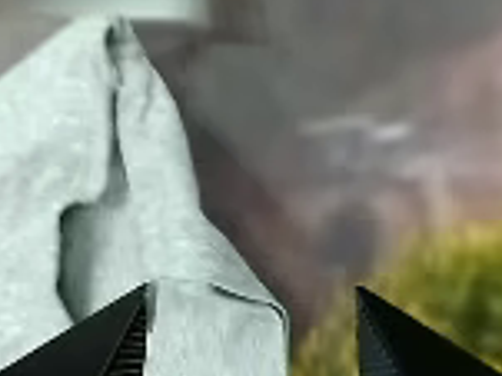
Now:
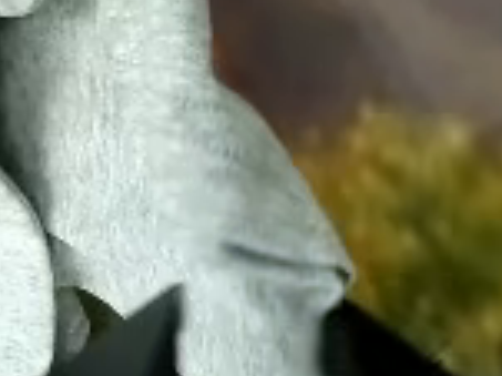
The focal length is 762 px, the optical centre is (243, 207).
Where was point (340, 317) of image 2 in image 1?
on the gripper
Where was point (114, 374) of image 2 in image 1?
on the gripper
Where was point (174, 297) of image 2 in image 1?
on the gripper
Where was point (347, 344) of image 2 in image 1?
on the gripper
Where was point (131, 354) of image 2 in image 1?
on the gripper
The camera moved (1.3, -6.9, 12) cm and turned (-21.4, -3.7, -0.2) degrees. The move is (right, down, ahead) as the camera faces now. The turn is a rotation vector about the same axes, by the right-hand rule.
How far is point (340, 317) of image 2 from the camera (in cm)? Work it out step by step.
Same point in image 1: it moves with the camera, so can't triangulate
Depth by eye ≈ 14.9 cm
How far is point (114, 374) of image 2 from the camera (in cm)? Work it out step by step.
Same point in image 1: it moves with the camera, so can't triangulate
Depth by eye ≈ 12.1 cm
